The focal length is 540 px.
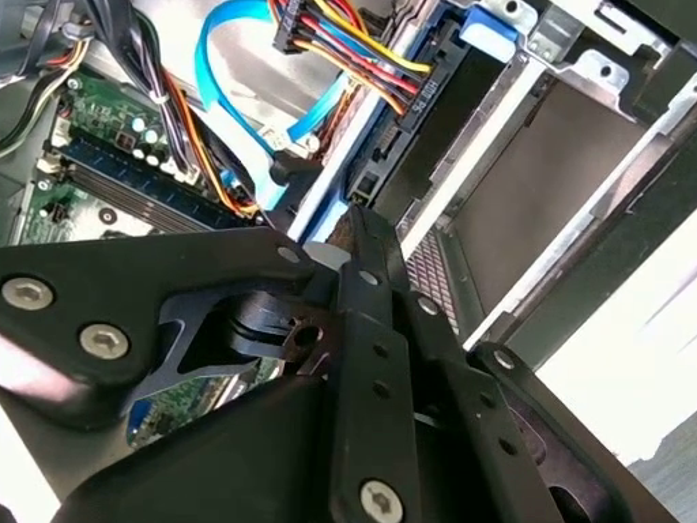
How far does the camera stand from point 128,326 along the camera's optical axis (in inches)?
2.92

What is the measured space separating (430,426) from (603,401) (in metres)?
0.404

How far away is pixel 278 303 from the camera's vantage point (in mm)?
111

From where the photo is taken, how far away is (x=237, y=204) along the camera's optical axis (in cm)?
31.4

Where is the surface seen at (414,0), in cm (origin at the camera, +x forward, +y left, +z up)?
(23.1, -2.8, 11.0)

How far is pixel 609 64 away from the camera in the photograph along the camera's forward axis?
0.168 meters

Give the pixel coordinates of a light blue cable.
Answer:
(208, 71)

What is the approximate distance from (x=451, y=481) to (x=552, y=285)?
4.85 inches

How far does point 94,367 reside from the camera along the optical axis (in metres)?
0.066

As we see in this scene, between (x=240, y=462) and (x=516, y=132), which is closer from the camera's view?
(x=240, y=462)

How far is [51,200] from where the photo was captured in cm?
34.8

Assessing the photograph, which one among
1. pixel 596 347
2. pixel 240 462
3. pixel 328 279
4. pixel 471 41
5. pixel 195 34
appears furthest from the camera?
pixel 596 347

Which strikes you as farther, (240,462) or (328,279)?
(328,279)

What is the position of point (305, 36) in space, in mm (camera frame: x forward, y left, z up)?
(173, 14, 72)

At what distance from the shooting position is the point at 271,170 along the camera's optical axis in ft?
0.445

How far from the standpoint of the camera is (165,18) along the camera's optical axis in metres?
0.312
